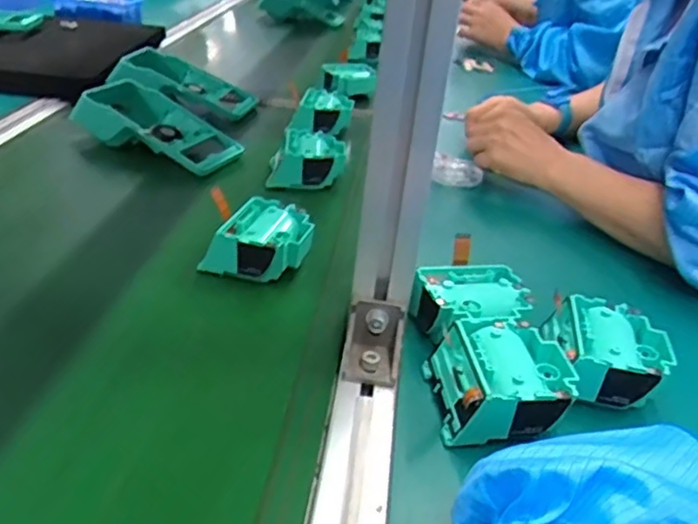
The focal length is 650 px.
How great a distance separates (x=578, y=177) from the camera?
65.1 cm

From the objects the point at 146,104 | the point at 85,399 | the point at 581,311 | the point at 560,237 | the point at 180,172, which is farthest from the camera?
the point at 146,104

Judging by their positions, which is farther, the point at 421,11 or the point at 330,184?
the point at 330,184

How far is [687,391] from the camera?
1.643 feet

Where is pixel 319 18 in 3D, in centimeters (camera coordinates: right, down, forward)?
(-6.6, -54.9, 147.5)

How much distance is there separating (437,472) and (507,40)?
1.122m

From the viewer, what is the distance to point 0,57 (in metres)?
0.880

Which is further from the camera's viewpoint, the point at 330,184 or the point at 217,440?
the point at 330,184

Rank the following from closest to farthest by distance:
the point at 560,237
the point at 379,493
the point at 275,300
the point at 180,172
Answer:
the point at 379,493 < the point at 275,300 < the point at 560,237 < the point at 180,172

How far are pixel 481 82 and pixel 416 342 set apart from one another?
2.869ft

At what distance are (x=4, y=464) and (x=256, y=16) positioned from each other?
1.531 meters

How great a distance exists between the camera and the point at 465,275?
475 millimetres

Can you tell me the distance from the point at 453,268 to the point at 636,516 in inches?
9.39

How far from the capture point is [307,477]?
362mm

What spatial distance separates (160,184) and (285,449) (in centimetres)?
38.9

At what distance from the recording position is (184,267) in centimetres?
52.7

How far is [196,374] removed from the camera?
1.404 feet

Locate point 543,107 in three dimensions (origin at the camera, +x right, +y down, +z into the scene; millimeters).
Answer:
(256, -203, 858)

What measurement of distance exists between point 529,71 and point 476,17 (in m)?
0.181

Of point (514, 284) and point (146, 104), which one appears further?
point (146, 104)

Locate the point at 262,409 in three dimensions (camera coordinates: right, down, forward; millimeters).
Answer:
(-54, 92, 405)

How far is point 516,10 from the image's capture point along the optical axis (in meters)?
1.505

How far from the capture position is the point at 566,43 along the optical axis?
1162 mm
